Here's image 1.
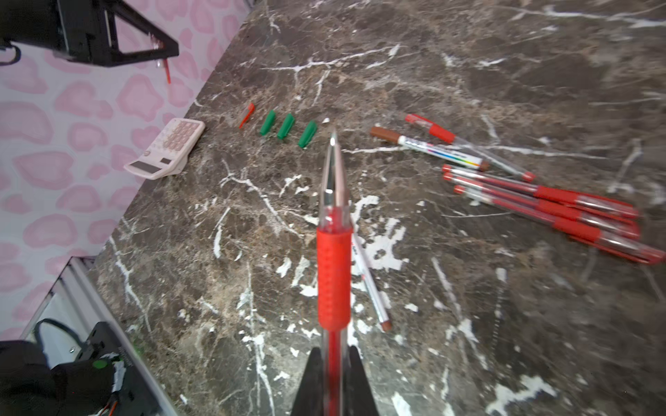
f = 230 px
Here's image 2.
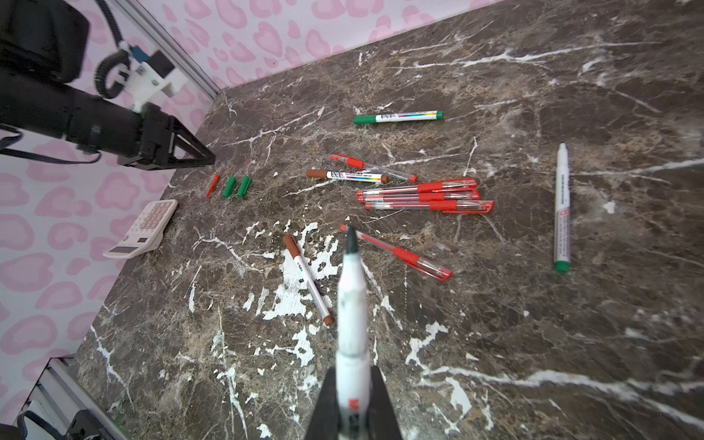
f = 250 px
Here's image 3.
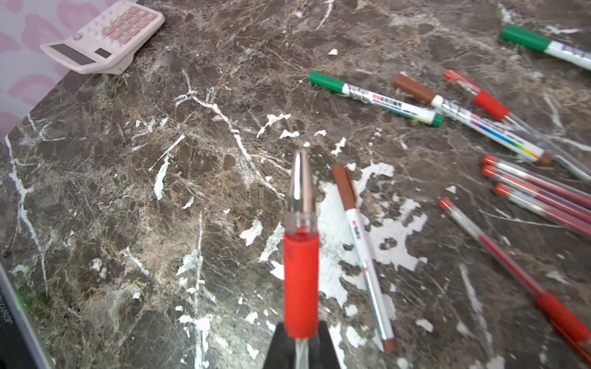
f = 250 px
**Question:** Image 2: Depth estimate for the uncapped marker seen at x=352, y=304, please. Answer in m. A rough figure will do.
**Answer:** From where the picture was taken, the uncapped marker seen at x=352, y=304 is about 0.07 metres away.

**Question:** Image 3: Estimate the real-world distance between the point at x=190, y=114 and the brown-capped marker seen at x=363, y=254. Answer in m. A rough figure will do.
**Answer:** The real-world distance between the point at x=190, y=114 and the brown-capped marker seen at x=363, y=254 is approximately 0.25 metres.

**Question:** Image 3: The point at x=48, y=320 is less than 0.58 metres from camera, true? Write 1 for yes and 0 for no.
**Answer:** 1

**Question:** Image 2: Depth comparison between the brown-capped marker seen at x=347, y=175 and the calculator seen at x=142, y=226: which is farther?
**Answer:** Of the two, the brown-capped marker seen at x=347, y=175 and the calculator seen at x=142, y=226, the farther is the calculator.

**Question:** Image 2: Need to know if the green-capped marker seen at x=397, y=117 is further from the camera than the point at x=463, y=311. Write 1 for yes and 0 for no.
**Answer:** 1

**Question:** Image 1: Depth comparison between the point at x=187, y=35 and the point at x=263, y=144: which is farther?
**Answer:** Given the point at x=187, y=35 and the point at x=263, y=144, the farther one from the lens is the point at x=187, y=35.

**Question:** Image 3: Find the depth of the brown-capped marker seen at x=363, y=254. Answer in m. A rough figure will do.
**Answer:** The estimated depth of the brown-capped marker seen at x=363, y=254 from the camera is 0.21 metres.

